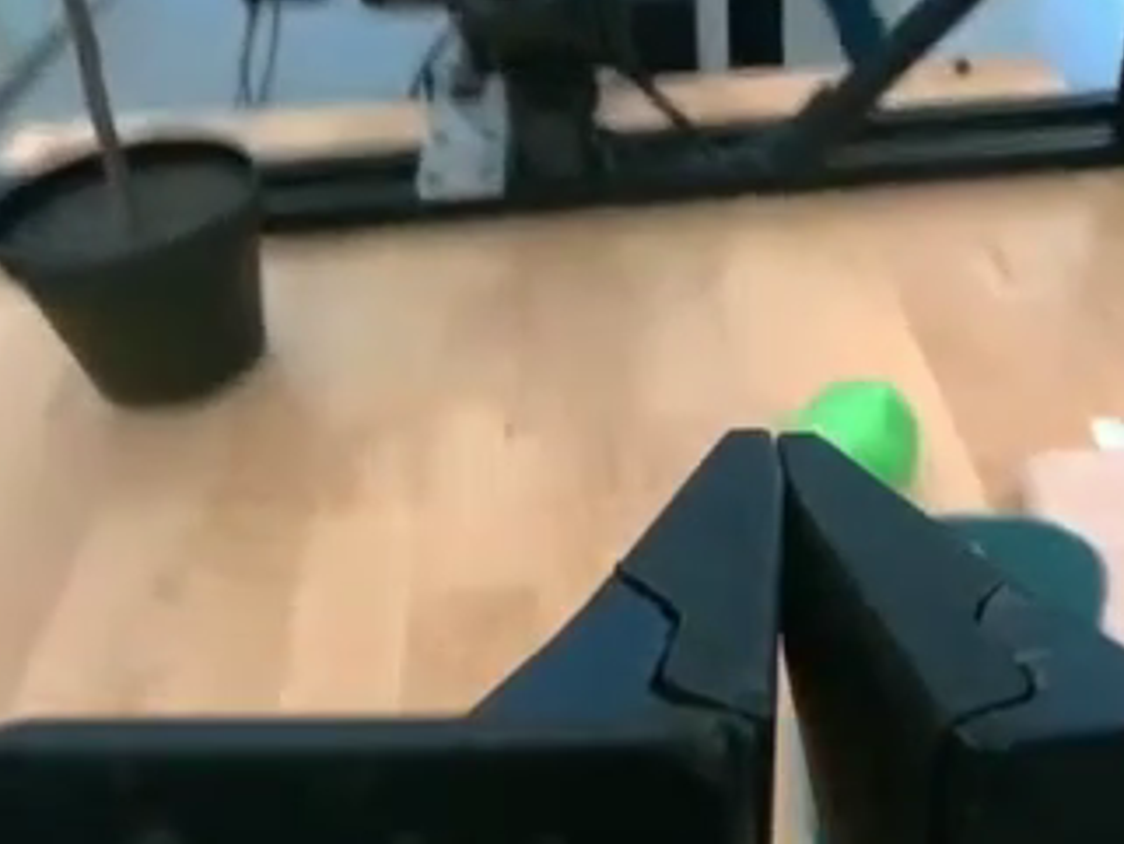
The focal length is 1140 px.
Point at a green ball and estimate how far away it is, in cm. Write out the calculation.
Location: (870, 411)
Edges: (821, 392), (919, 453)
Size in the image = √((919 − 821)² + (453 − 392)²) = 115 px
Real size ≈ 4.6 cm
Depth = focal length × real size ÷ size in the image = 1140 × 4.6 ÷ 115 = 45.6 cm
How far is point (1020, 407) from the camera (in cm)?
52.7
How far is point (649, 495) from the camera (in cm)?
48.6
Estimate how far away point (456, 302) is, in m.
0.61
